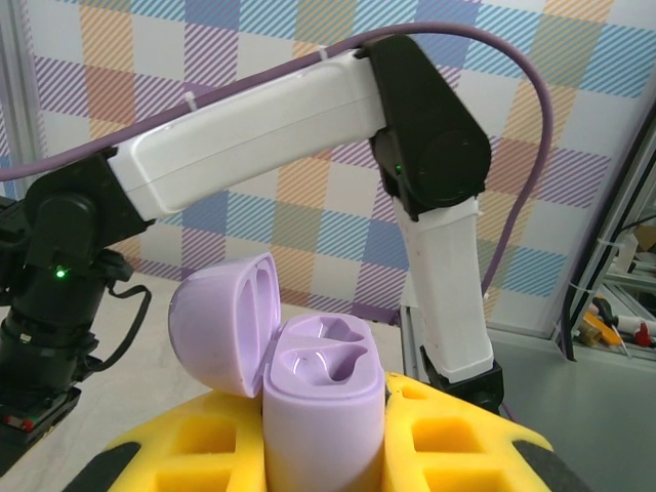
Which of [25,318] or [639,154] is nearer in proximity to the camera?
[25,318]

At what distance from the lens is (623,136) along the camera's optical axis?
0.620 meters

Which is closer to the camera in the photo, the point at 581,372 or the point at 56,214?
the point at 56,214

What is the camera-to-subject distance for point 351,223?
0.730 meters

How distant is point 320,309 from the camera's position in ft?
2.648

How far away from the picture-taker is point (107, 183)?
25.2 cm

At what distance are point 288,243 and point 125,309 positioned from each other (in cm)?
29.8

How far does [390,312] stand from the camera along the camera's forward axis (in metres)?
0.790

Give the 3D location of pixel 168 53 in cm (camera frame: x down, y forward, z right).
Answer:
(-31.7, 65.3, -25.1)

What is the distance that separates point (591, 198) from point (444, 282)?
1.583 ft

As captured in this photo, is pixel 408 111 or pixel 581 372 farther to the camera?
pixel 581 372

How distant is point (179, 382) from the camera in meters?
0.519

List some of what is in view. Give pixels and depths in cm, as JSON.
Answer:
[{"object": "purple charging case", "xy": [322, 410], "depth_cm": 5.7}]

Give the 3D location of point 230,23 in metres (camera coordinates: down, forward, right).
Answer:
(-0.350, 0.623, -0.144)

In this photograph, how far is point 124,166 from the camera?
25.1 cm

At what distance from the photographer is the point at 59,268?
26.1 centimetres

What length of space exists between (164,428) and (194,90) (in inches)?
27.59

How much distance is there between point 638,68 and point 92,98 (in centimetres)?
87.1
